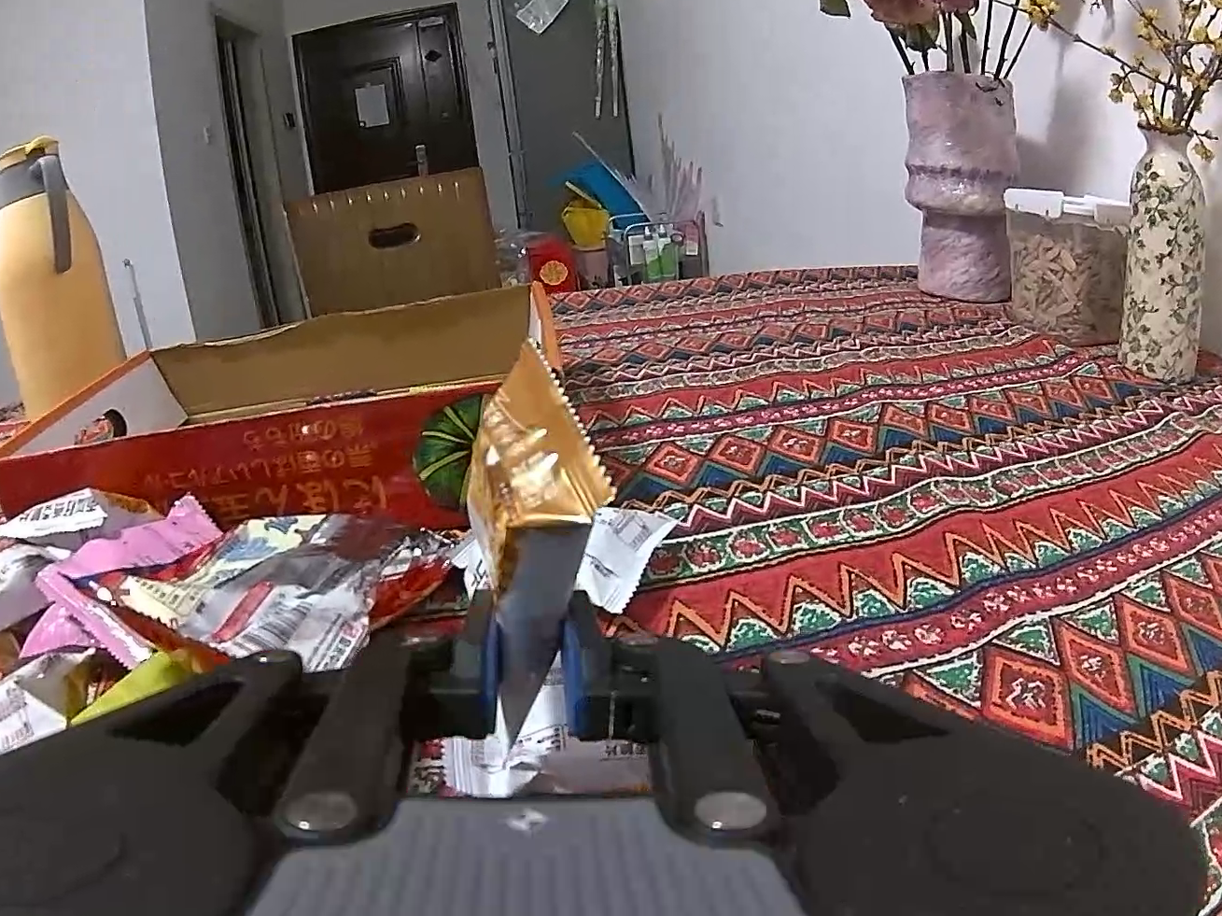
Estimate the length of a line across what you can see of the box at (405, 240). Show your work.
Actual size ≈ 37.7 cm
Opposite edges: (297, 259), (492, 226)
Size in the image = √((492 - 297)² + (259 - 226)²) = 198 px
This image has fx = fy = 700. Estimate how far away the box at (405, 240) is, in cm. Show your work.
Depth = focal length · actual size / size in the image = 700 · 37.7 / 198 = 133.3 cm
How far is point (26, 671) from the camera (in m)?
0.181
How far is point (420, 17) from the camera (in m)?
4.182
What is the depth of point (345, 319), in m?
0.505
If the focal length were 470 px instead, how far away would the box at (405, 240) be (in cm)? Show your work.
Depth = focal length · actual size / size in the image = 470 · 37.7 / 198 = 89.5 cm
